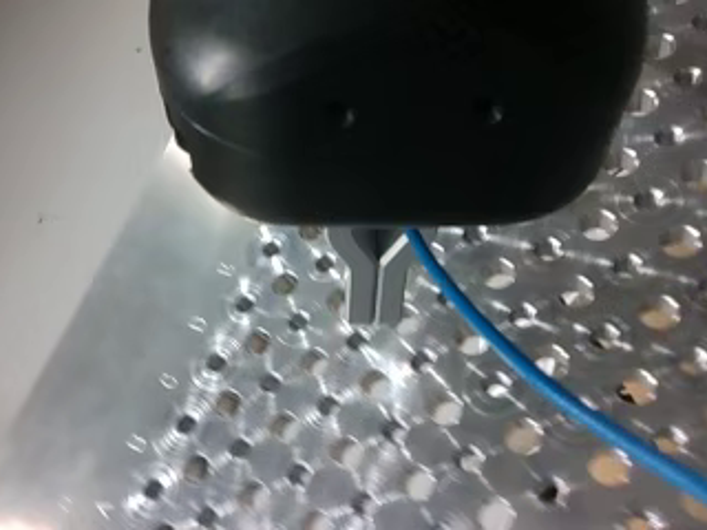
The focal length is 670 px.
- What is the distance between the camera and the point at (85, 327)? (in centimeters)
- 22.4 centimetres
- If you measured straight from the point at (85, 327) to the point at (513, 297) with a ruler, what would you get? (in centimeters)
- 14.1 centimetres
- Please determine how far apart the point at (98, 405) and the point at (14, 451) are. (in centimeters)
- 3.3 centimetres
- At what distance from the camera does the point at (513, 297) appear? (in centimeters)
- 18.2 centimetres
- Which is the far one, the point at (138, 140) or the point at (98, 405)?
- the point at (138, 140)
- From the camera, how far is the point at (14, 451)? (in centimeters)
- 21.1 centimetres
